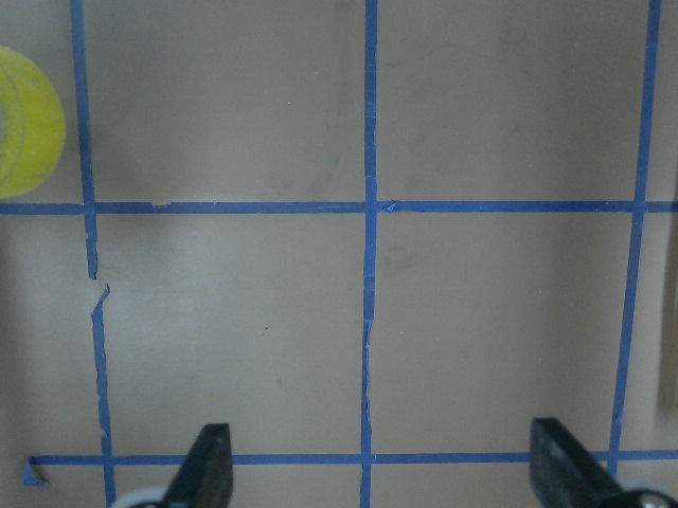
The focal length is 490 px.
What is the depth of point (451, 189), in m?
0.430
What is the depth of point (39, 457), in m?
0.465
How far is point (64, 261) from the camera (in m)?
0.435
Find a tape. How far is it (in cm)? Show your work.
Pixel: (34, 124)
Opposite edges: (32, 62), (32, 188)
Span in pixels = 188 - 62 = 126 px
Real span: about 9.6 cm
Depth = focal length * real span / span in pixels = 490 * 9.6 / 126 = 37.3 cm
